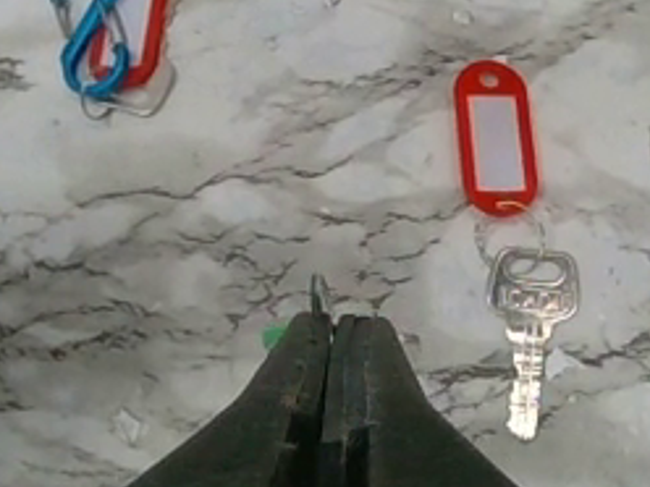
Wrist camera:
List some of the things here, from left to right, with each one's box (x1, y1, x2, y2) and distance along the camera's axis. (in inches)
- red key tag: [453, 60, 537, 217]; 11.8 in
- silver key: [488, 249, 579, 440]; 11.3 in

